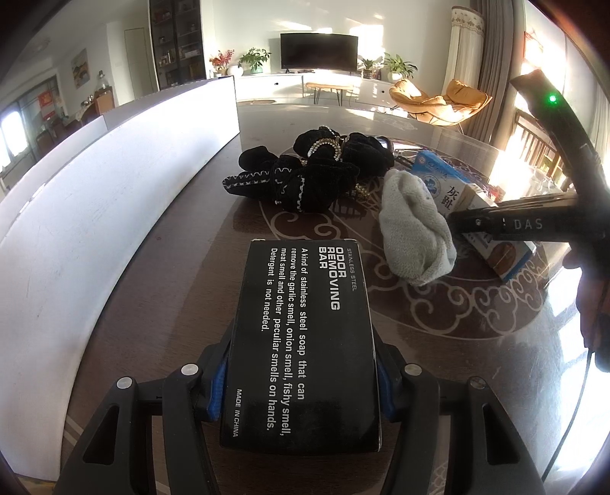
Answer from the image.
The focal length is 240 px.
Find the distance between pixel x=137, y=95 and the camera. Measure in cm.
About 251.2 centimeters.
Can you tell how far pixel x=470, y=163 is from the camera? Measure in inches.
About 12.2 inches.
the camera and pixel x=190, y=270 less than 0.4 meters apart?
Yes.
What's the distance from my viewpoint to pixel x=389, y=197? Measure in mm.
About 135 millimeters.
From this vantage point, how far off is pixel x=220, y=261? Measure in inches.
About 6.4 inches.
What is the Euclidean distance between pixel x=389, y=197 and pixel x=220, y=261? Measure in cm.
About 12.2 centimeters.
